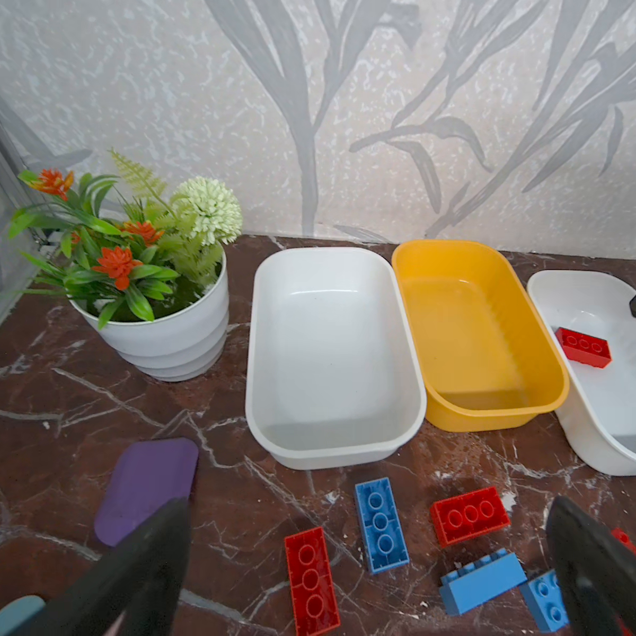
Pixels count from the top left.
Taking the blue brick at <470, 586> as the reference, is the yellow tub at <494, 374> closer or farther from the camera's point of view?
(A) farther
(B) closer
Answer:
A
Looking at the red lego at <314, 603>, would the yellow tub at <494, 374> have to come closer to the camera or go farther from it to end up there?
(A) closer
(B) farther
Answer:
A
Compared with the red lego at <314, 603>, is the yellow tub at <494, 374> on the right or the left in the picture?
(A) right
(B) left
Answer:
A
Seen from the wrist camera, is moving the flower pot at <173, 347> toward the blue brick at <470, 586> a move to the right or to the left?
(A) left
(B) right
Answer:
B
